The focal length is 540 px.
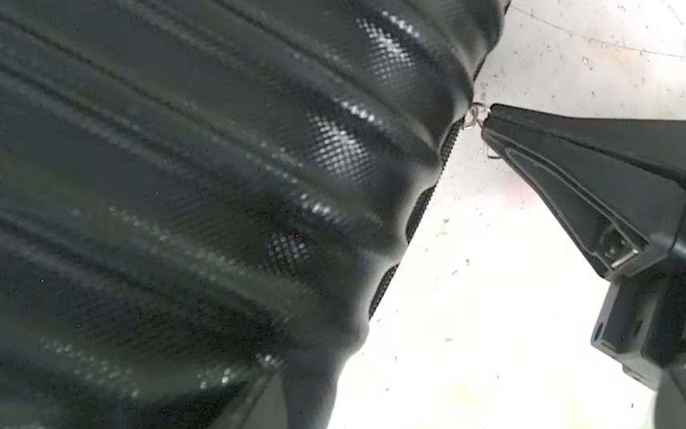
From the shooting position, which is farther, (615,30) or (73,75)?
(615,30)

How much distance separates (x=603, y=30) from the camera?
33.0 cm

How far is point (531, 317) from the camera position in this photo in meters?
0.326

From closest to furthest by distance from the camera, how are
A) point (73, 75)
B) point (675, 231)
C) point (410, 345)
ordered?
1. point (73, 75)
2. point (675, 231)
3. point (410, 345)

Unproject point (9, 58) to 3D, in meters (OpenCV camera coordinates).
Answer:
(-0.052, -0.025, 0.098)

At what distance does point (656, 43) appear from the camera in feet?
1.093

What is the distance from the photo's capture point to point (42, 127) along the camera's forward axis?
0.101 m

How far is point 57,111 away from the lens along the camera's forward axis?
0.330 ft

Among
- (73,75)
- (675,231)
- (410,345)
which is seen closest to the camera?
(73,75)

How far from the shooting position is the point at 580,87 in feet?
1.078

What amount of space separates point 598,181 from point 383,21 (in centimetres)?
10.6

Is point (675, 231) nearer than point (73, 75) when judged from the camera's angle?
No

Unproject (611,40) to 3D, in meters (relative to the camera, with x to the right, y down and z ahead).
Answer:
(0.184, -0.110, 0.330)

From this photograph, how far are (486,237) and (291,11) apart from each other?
0.246 m

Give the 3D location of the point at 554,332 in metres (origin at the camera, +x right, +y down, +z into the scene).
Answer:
(0.130, 0.067, 0.327)

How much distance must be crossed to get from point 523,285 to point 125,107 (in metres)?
0.274

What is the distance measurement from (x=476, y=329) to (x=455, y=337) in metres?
0.013

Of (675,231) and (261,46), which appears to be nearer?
(261,46)

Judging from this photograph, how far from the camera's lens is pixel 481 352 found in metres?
0.324

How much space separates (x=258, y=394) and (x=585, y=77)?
309 mm

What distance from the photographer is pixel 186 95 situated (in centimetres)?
10.3

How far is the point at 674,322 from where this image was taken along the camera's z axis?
0.542ft
